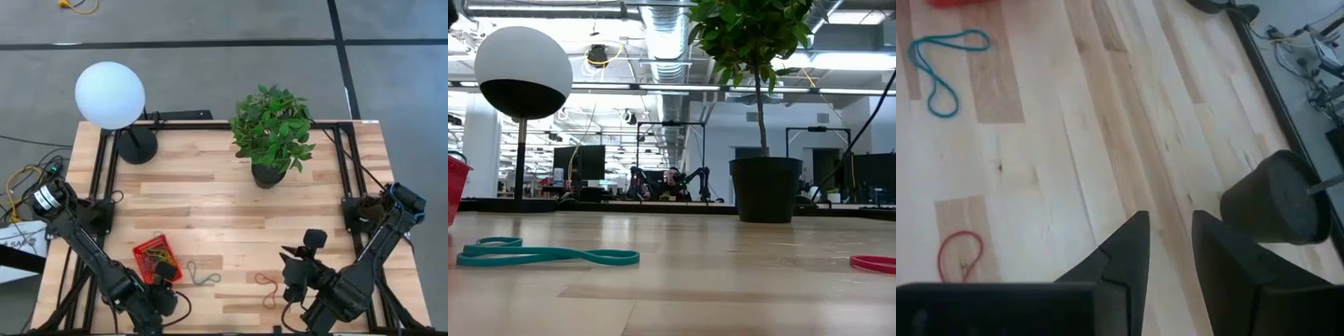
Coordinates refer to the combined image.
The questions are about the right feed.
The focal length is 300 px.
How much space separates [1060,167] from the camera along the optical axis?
333 millimetres

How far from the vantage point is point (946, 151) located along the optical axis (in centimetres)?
28.8

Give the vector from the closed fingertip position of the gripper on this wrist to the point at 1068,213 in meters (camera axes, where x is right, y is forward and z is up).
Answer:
(-0.071, 0.210, -0.027)

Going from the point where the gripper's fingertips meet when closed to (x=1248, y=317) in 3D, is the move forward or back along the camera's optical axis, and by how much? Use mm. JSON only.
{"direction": "back", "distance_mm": 47}

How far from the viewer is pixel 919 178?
0.270 m

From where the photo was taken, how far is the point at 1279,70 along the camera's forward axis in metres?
2.703

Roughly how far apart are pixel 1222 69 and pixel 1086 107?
12.54 inches

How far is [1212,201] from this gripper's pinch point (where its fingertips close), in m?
0.331

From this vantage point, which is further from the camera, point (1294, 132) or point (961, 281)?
point (1294, 132)

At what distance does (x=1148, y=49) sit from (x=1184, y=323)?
39.4cm

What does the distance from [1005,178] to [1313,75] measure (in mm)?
3535

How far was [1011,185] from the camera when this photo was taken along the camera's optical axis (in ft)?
0.992

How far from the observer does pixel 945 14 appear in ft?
1.121

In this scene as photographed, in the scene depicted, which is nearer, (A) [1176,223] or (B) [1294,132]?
(A) [1176,223]

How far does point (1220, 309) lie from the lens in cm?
7.7

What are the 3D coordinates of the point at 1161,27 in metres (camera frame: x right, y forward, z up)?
(0.073, 0.522, 0.244)

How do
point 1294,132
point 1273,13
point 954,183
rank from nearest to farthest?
point 954,183, point 1294,132, point 1273,13

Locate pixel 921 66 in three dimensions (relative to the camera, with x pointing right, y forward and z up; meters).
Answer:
(-0.192, 0.308, 0.098)

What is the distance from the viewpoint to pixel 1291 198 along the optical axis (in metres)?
0.363

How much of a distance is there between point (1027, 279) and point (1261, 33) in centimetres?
322.9

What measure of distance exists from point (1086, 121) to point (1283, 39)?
3330mm

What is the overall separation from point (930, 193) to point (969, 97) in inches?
4.14

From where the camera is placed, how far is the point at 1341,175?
0.314 meters

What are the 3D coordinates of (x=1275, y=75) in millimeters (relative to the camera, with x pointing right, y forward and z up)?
(1401, 2624, 838)

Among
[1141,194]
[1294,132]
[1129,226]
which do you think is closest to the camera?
[1129,226]

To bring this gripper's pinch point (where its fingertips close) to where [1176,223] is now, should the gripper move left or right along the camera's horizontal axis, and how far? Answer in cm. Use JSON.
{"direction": "right", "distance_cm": 5.2}

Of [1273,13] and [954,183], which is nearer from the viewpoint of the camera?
[954,183]
